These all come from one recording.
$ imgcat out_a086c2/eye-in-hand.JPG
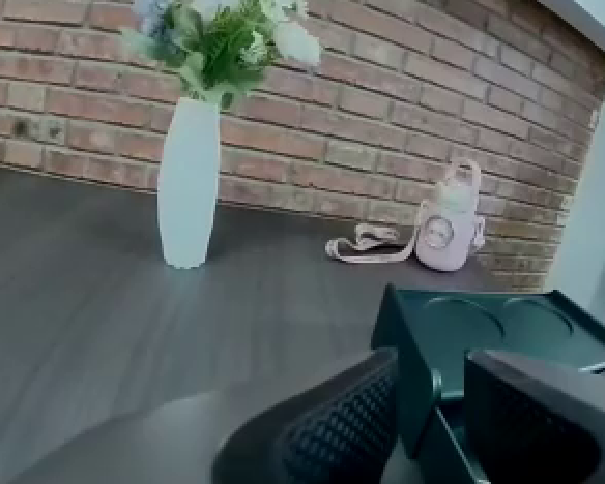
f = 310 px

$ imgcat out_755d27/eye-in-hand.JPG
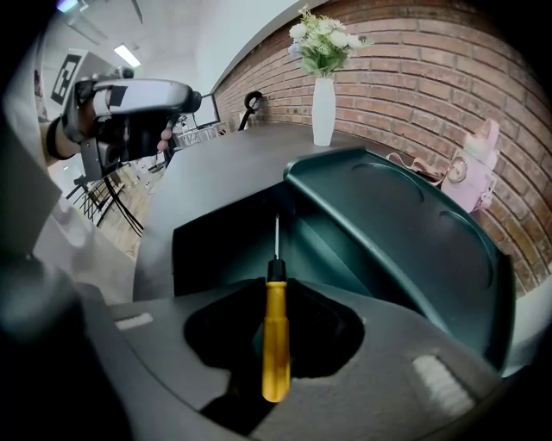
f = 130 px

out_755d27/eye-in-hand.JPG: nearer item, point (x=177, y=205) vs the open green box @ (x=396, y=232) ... The open green box @ (x=396, y=232).
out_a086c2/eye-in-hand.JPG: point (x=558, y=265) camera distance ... 0.812 m.
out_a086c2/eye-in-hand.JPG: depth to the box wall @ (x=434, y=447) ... 0.185 m.
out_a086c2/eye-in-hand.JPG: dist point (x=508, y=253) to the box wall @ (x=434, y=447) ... 0.825 m.
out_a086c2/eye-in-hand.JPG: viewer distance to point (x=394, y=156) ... 0.671 m.
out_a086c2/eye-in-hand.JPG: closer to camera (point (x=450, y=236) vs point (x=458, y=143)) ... Point (x=450, y=236).
